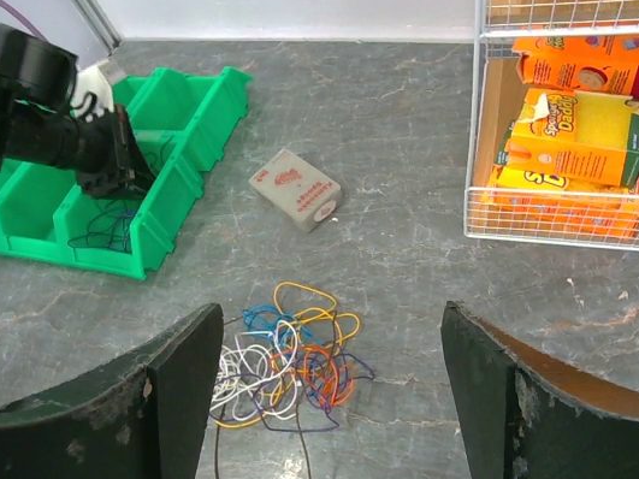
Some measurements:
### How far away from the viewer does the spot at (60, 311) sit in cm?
60.0

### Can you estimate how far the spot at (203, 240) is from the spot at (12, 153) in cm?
22.3

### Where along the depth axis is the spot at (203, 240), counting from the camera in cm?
60.8

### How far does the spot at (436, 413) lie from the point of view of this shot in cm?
41.4

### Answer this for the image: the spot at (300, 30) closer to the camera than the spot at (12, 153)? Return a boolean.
False

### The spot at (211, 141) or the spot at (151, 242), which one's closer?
spot at (151, 242)

